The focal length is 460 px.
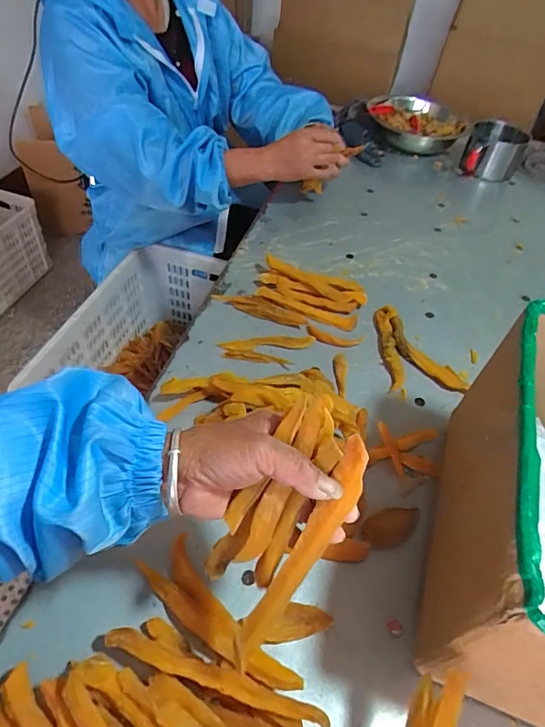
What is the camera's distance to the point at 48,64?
87.9 centimetres

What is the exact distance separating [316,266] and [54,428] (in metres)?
0.605

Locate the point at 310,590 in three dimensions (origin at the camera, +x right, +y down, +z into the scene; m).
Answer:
(0.039, 0.232, 0.475)

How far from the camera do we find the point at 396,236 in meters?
0.892

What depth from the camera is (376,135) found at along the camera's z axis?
112.7cm

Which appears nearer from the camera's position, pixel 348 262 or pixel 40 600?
pixel 40 600

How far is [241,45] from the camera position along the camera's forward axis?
100.5 centimetres

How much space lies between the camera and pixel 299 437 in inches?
13.32

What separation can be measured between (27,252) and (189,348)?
1.380 m

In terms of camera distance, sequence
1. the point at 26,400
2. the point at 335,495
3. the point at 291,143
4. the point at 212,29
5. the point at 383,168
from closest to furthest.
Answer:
the point at 26,400 → the point at 335,495 → the point at 291,143 → the point at 212,29 → the point at 383,168

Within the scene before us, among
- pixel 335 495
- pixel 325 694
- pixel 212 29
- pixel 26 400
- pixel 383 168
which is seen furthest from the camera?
pixel 383 168

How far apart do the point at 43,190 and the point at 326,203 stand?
4.751 ft

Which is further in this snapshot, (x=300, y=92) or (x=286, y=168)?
(x=300, y=92)

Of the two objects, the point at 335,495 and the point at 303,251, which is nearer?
the point at 335,495

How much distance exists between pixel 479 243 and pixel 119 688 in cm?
90.5

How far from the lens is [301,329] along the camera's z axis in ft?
2.330

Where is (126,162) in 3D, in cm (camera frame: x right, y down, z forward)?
(-27.9, -38.2, 88.4)

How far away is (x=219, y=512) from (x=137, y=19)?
0.932 metres

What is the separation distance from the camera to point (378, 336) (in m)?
0.713

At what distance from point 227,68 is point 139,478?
0.998 m

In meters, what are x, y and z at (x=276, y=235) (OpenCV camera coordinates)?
(0.008, -0.237, 0.861)

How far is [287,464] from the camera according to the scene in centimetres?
31.6

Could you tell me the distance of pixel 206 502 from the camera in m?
0.327
